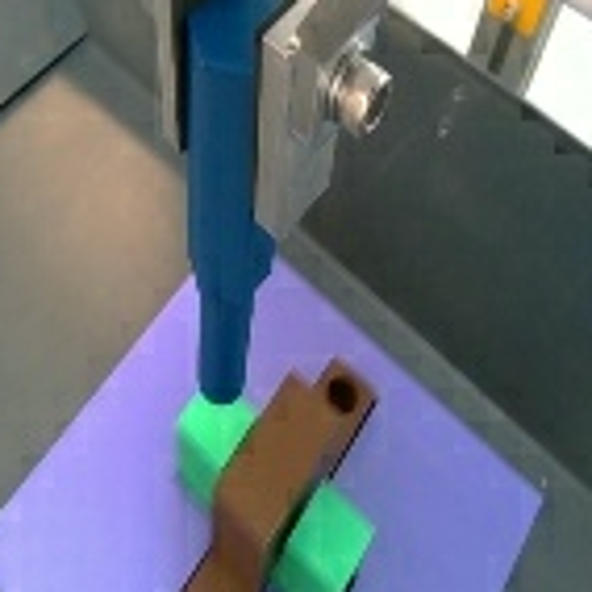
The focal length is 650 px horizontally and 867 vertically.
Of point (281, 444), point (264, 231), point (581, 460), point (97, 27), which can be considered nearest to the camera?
point (264, 231)

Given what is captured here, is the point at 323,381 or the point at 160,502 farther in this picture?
the point at 323,381

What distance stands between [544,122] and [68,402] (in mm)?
327

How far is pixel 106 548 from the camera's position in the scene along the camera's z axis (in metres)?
0.34

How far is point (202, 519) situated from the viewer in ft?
1.18

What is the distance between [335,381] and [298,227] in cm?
14.6

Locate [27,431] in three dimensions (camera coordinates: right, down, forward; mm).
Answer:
(-181, 69, 420)

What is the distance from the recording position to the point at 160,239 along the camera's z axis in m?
0.50

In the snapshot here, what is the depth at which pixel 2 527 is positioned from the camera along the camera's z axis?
34.0 centimetres

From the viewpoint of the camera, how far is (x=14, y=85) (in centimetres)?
53.8

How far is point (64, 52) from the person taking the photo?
569mm

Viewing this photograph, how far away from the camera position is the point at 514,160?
41.1 cm

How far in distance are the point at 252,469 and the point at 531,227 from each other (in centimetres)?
22.5

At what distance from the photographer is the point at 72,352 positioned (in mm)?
450

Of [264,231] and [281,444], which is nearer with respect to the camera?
[264,231]

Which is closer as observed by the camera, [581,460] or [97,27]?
[581,460]

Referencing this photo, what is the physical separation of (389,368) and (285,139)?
0.30m

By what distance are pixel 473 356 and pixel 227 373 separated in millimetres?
319

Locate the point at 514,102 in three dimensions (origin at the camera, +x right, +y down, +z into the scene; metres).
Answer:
(0.127, -0.086, 0.400)

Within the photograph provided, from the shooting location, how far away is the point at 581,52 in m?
0.58

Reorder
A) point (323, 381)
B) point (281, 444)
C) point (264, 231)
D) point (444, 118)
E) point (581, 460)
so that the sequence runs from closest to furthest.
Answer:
point (264, 231) → point (281, 444) → point (323, 381) → point (444, 118) → point (581, 460)

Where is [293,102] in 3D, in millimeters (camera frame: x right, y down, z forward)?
(-1, -26, 117)

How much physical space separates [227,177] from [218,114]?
13mm
